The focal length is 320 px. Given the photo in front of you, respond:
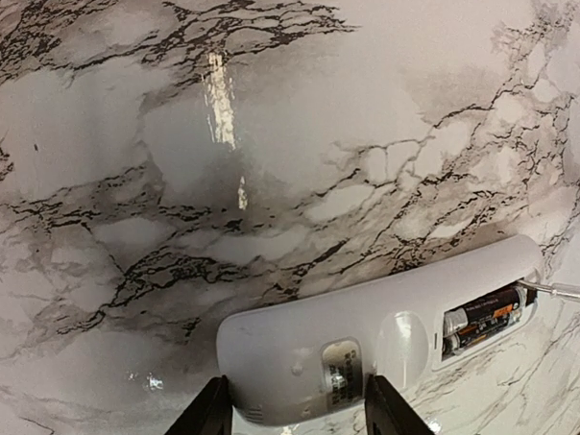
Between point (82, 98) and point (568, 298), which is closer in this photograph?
point (82, 98)

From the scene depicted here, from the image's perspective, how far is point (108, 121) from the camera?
8.4cm

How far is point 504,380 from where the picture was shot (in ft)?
0.47

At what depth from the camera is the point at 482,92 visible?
4.49 inches

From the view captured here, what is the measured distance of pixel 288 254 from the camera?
102mm

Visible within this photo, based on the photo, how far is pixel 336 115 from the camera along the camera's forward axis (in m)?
0.10

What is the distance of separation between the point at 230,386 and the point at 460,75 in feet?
0.46

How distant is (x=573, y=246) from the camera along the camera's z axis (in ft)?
0.48

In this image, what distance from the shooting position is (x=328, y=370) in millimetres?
87

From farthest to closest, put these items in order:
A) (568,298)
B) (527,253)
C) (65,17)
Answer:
(568,298)
(527,253)
(65,17)

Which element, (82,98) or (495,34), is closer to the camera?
(82,98)

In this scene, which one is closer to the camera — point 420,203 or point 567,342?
point 420,203

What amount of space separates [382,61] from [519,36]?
91 mm

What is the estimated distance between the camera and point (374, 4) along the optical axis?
0.10 meters

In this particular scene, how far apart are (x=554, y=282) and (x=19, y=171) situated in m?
0.26

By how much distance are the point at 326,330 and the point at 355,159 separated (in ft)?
0.18

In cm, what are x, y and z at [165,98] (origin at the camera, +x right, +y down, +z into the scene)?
(-3.7, -3.5, 8.7)

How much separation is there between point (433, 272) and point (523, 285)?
4.6 cm

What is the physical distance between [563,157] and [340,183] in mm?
140

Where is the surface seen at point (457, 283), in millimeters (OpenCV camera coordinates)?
(58, 23, 100)

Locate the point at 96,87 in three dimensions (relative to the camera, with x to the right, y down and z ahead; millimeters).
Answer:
(-59, -40, 81)

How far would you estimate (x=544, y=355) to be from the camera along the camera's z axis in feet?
0.50

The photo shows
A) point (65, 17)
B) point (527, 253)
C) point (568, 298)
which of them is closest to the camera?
point (65, 17)
